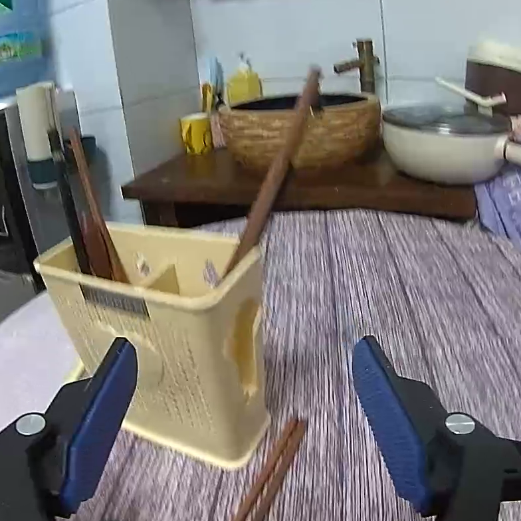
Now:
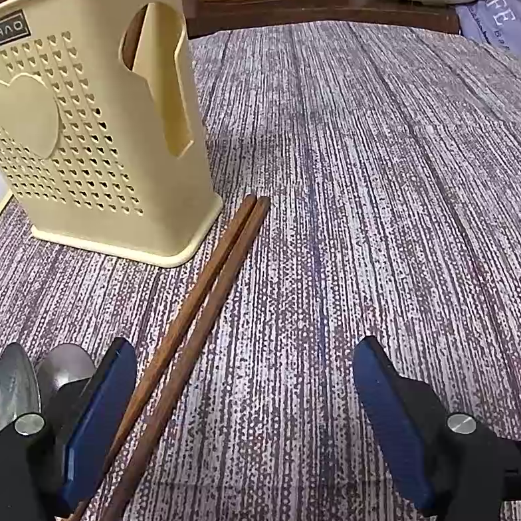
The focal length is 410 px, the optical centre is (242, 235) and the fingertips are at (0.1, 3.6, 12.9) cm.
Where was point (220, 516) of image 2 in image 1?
out of view
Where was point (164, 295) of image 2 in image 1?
[227, 492]
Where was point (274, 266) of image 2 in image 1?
[309, 476]
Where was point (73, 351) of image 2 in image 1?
out of view
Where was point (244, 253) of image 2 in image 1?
[288, 464]
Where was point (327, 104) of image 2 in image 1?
[356, 322]
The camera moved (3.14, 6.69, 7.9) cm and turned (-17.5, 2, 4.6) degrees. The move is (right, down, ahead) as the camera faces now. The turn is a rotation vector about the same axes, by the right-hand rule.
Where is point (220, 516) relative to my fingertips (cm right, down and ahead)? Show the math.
Same point in image 1: out of view, so can't triangulate
Depth ~ 12.4 cm
Right of the camera ~ -0.8 cm
Down from the camera ~ 10.3 cm
Offset = (right, down, depth) - fingertips = (-0.8, 10.3, 12.4) - (0.1, 3.6, 12.9) = (-0.9, 6.7, -0.5) cm
Between the fingers? no
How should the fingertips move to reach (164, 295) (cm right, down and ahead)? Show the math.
Same point in image 1: (227, 492)
Lens distortion: large, but it mostly cancels out here
Without the rotation = (227, 492) rotated by (17.5, -2, -4.6) degrees = (229, 343)
Disparity in x = 229 - 164 = 65 px
Pixels from centre = 229 - 242 = -13 px
Depth = (focal length * move right - pixels from centre * move ahead) / disparity = (410 * 3.14 - (-13) * 7.9) / 65 = (1287.4 - (-102.7)) / 65 = 1390.1 / 65 = 21.4 cm
Right of the camera = (x - centre x) * depth / focal length = (164 - 242) * 21.4 / 410 = -4.1 cm
Down from the camera = (y - centre y) * depth / focal length = (295 - 235) * 21.4 / 410 = 3.1 cm
Offset = (right, down, depth) - fingertips = (-4.1, 3.1, 21.4) - (0.1, 3.6, 12.9) = (-4.2, -0.5, 8.5) cm
Between the fingers? no
